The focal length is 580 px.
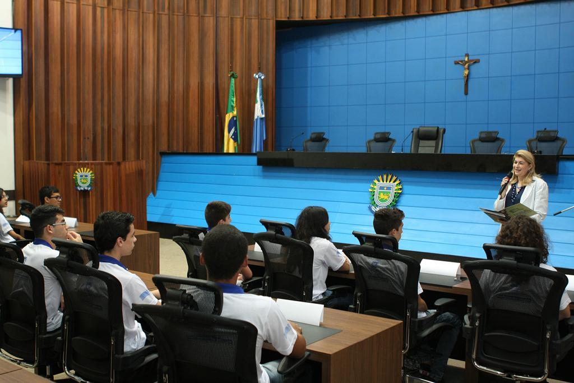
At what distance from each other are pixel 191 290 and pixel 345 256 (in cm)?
195

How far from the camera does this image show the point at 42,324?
2.85 meters

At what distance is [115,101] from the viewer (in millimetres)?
9664

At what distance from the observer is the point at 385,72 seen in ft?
33.8

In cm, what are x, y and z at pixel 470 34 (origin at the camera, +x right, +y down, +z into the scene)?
(302, -258, 951)

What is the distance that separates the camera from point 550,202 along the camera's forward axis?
5938 mm

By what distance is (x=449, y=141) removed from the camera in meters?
9.80

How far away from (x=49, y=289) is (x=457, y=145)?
7981mm

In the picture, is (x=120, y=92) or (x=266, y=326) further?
(x=120, y=92)

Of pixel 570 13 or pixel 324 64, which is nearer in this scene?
pixel 570 13

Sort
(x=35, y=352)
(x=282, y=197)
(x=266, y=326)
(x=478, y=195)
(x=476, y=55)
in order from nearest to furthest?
1. (x=266, y=326)
2. (x=35, y=352)
3. (x=478, y=195)
4. (x=282, y=197)
5. (x=476, y=55)

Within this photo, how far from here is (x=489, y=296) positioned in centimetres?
283

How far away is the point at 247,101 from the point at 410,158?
4505mm

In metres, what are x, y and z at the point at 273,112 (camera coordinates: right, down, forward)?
(-0.25, -1.43, 10.51)

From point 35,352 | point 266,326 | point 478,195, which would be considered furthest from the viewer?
point 478,195

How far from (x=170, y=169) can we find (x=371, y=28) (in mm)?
4381

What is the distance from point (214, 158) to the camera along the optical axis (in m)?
8.57

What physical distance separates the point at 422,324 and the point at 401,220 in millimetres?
686

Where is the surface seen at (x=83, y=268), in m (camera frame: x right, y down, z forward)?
(-0.85, 0.32, 2.42)

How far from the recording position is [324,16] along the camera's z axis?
10.2 meters

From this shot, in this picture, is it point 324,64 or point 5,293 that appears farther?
point 324,64

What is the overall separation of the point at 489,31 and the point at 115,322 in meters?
8.58

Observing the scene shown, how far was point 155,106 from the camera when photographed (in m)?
9.95
